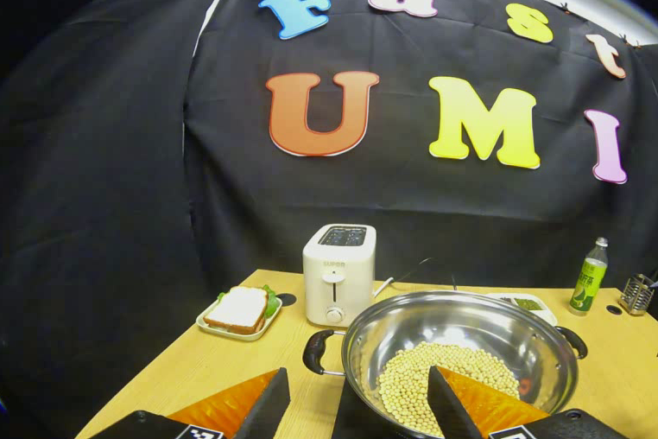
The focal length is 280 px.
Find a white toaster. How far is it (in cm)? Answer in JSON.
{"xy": [339, 251], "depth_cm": 44.7}
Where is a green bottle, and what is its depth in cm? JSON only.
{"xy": [593, 270], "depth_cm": 46.4}
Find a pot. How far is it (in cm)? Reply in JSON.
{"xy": [443, 316], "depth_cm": 37.9}
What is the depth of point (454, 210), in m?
0.723
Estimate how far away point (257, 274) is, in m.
0.688
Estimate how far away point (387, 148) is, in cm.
68.6
